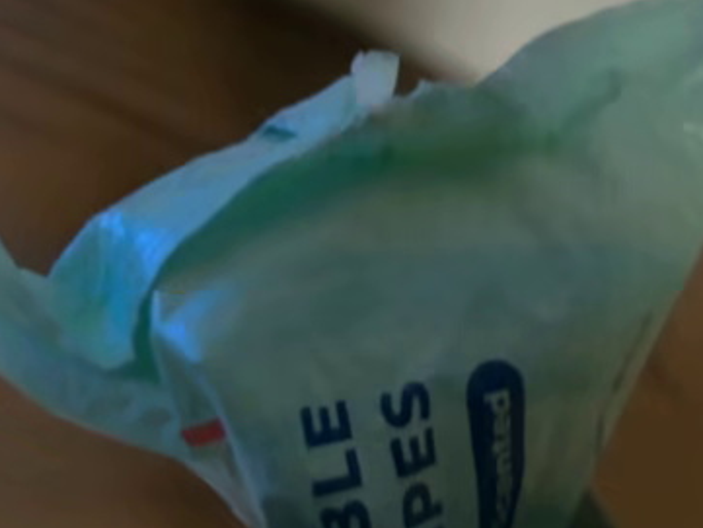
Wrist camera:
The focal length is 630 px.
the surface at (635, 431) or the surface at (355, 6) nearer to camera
The surface at (355, 6)
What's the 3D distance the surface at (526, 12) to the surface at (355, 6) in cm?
5.7 centimetres
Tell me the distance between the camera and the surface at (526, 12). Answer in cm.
19.5 centimetres
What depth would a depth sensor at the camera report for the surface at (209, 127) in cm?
19.3 centimetres
